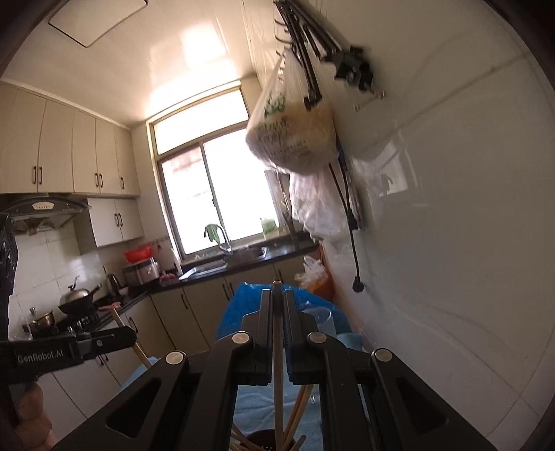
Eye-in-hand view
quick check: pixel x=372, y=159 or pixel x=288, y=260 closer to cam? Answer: Pixel x=372, y=159
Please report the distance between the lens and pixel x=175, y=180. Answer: Roughly 2.07 m
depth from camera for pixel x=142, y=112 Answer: Roughly 1.70 m
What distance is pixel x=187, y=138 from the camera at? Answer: Roughly 2.01 m
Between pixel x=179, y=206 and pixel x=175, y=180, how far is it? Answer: Roughly 0.29 m
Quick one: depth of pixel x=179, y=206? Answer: Roughly 2.11 m
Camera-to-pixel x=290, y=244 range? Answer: Roughly 1.74 m
